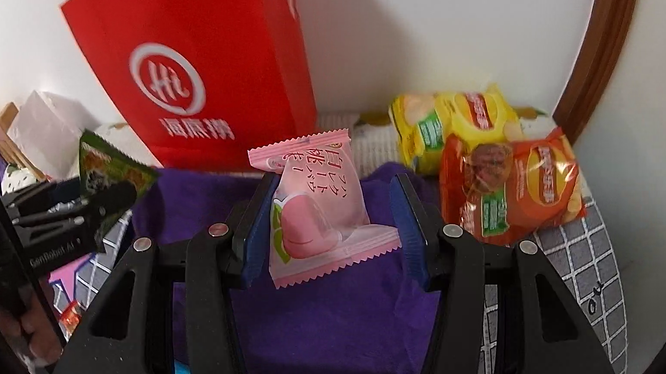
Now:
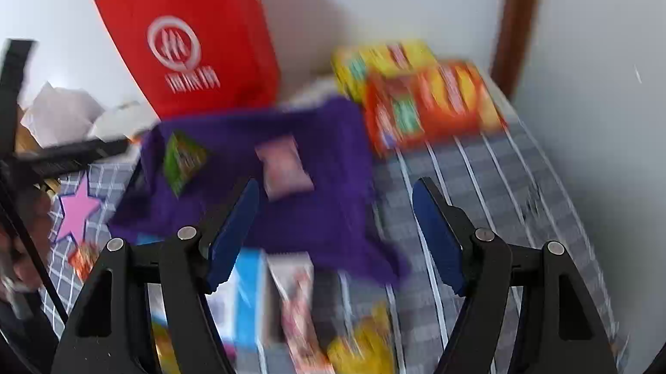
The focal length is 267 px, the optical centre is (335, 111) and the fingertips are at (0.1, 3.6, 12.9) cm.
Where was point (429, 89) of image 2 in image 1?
[525, 177]
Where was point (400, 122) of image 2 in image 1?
[486, 218]
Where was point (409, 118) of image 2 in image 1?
[496, 214]
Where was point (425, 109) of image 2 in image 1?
[515, 200]
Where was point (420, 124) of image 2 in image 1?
[506, 219]
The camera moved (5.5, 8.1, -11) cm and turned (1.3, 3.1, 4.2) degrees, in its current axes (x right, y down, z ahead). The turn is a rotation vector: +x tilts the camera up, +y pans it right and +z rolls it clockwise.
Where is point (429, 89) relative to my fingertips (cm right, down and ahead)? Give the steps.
Same point in image 1: (525, 177)
Lens distortion: too large to triangulate
Depth by eye ≈ 32.5 cm
Right of the camera ≈ 12.0 cm
Down from the camera ≈ -2.8 cm
From the fingertips = (right, down, depth) - fingertips = (12.0, -2.8, 32.5) - (0.1, 3.6, 12.9) = (11.9, -6.4, 19.6) cm
Between the fingers? no
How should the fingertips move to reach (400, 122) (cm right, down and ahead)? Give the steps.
Same point in image 1: (486, 218)
Lens distortion: too large to triangulate
Depth by eye ≈ 31.9 cm
Right of the camera = (x - centre x) * depth / focal length = (400 - 335) * 31.9 / 267 = 7.8 cm
Down from the camera = (y - centre y) * depth / focal length = (122 - 111) * 31.9 / 267 = 1.3 cm
From the fingertips = (right, down, depth) - fingertips = (7.8, 1.3, 31.9) - (0.1, 3.6, 12.9) = (7.7, -2.3, 19.0) cm
Between the fingers? no
